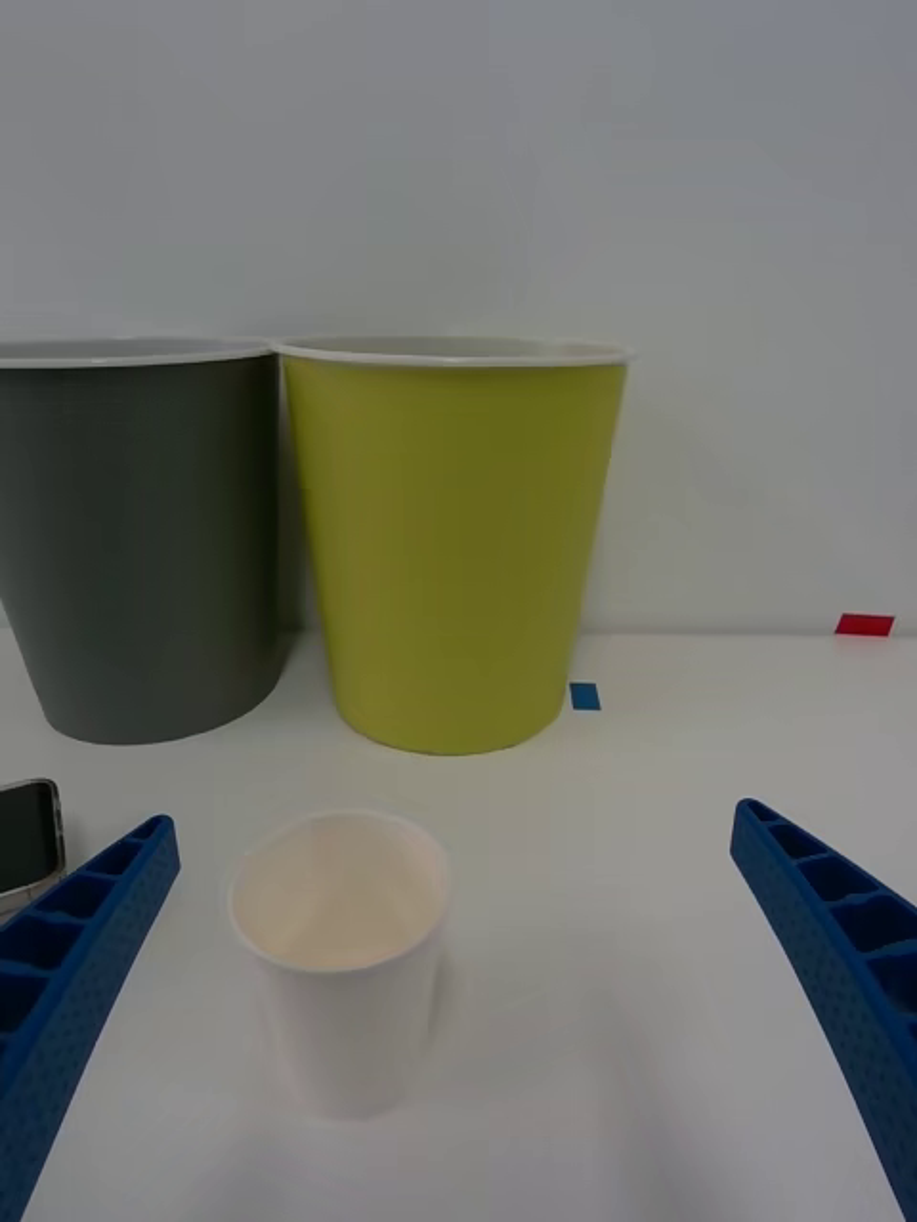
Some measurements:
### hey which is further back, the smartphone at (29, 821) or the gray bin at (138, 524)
The gray bin

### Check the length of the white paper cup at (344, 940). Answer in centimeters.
~10.1 centimeters

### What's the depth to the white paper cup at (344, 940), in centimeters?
~28.0 centimeters

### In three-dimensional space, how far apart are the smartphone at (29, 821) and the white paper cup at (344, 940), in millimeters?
~163 millimeters

